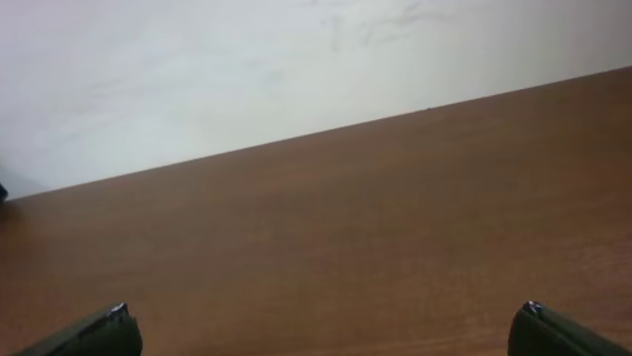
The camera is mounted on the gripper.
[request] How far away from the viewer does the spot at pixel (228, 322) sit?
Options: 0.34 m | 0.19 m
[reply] 0.34 m
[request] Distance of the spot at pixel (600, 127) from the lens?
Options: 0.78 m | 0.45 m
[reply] 0.45 m
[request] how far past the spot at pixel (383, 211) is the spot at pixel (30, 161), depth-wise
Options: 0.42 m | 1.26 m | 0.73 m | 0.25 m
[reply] 0.25 m
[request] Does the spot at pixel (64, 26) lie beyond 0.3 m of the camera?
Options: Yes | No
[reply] Yes
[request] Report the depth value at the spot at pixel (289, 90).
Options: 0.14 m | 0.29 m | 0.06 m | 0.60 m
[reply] 0.60 m
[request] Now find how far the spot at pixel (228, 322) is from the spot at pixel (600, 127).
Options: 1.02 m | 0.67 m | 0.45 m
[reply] 0.45 m
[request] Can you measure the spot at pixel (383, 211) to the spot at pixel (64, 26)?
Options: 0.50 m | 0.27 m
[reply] 0.50 m
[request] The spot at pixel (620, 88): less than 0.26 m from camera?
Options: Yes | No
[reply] No
